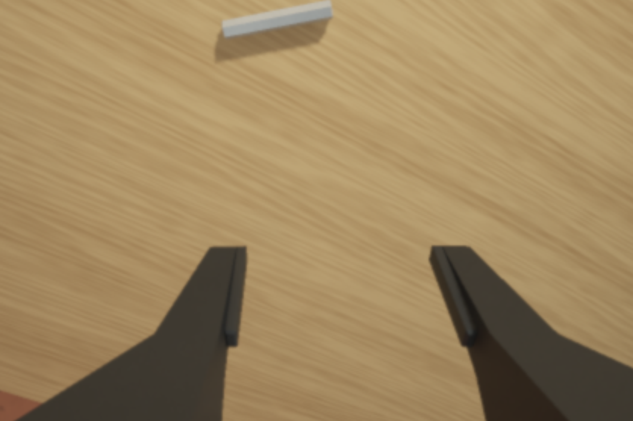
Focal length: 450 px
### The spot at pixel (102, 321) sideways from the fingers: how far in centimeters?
left 11.9 centimetres

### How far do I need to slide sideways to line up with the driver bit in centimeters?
left 1.5 centimetres

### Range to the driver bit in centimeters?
16.7 centimetres

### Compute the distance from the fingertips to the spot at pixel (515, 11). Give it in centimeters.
13.0 centimetres

